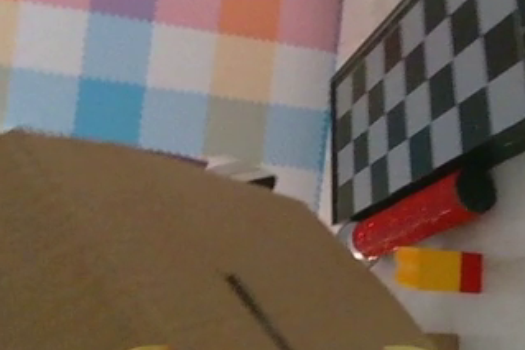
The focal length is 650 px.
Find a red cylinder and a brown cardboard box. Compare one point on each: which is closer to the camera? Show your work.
Red cylinder: at (450, 202), depth ≈ 50.5 cm
Brown cardboard box: at (33, 257), depth ≈ 12.1 cm
Compare the depths: 12.1 < 50.5
Closer: brown cardboard box
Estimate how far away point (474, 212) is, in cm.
49.8
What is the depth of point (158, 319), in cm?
11.7
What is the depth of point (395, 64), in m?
0.61
